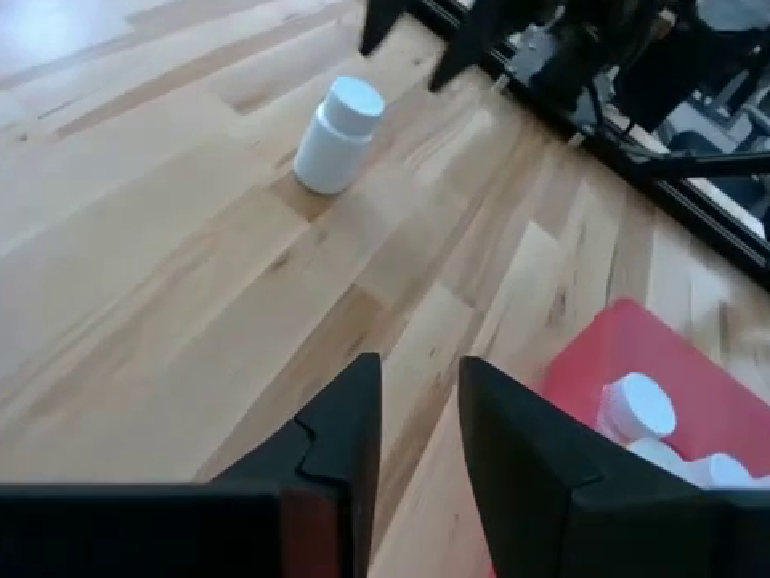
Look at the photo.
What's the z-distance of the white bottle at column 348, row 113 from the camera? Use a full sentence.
The z-distance from the camera to the white bottle at column 348, row 113 is 12.2 inches.
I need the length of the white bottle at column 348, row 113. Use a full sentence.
The longest side of the white bottle at column 348, row 113 is approximately 3.1 inches.
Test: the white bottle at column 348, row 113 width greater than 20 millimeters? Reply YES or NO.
YES.
